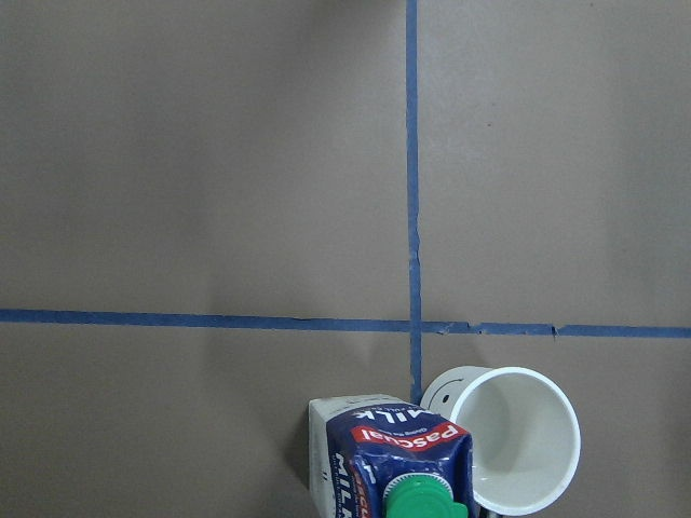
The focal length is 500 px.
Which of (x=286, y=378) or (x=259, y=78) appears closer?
(x=286, y=378)

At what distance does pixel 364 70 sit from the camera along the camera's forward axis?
0.465 metres

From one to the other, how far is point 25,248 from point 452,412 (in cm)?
35.0

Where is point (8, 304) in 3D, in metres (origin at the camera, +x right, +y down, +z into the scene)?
(-0.262, 0.033, 0.388)

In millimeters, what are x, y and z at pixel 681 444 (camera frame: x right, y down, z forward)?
(307, 167, 457)

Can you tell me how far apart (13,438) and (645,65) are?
0.674 m

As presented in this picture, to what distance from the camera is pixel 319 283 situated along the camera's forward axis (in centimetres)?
43.4

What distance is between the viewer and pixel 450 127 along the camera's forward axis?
47.7 centimetres

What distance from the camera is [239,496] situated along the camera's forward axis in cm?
39.4

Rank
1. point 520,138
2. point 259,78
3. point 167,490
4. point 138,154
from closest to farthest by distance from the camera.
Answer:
point 167,490 < point 138,154 < point 259,78 < point 520,138

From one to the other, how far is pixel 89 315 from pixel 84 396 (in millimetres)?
62

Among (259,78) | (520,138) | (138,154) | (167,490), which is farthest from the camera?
(520,138)

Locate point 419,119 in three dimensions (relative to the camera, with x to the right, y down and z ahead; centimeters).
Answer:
(6.9, -13.4, 47.1)

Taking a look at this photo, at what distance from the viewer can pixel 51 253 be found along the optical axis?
39.8 cm

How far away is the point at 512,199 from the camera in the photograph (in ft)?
1.560

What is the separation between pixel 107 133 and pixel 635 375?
514 mm

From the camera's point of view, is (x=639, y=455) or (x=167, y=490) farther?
(x=639, y=455)

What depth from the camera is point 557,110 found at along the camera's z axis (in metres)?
0.500

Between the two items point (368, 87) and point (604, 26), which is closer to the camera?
point (368, 87)

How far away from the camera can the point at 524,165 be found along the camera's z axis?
1.586ft

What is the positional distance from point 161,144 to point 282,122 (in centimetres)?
10.4

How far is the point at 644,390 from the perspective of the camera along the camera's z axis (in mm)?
460

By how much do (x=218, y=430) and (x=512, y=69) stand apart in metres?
0.429
